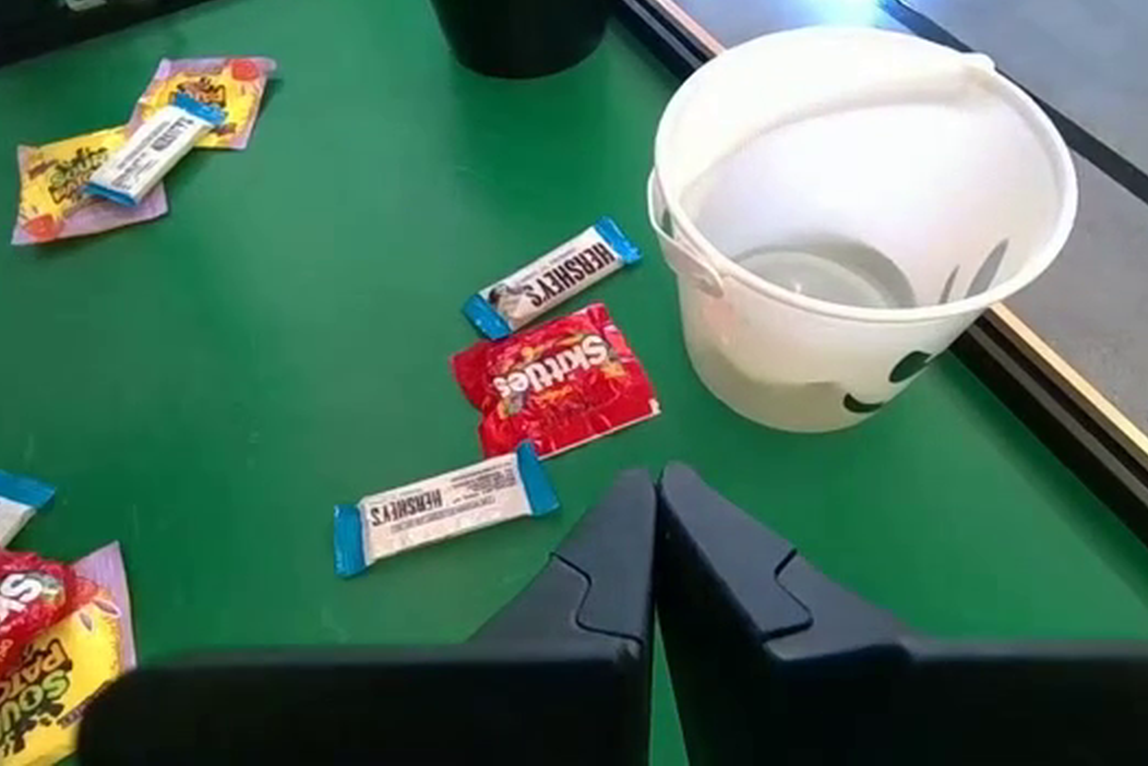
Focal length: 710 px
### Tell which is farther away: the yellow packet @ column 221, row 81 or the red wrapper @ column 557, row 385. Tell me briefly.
The yellow packet is further.

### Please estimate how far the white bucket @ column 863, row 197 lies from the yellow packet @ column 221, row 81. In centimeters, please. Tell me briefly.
That's roughly 40.4 cm.

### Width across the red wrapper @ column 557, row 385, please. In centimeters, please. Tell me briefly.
Close to 7.7 cm.

